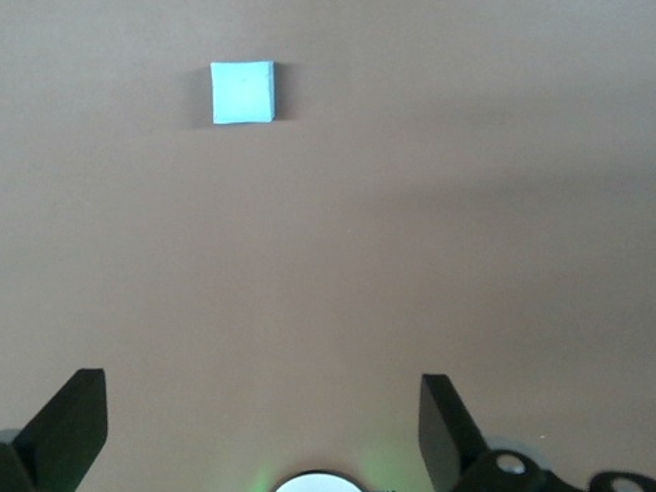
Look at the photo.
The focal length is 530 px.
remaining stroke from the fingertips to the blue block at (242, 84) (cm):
38.7
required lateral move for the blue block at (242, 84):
left
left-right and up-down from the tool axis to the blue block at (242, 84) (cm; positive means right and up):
(-4.5, 14.9)
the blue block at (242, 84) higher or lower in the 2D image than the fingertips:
higher
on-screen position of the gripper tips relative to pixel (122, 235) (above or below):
below
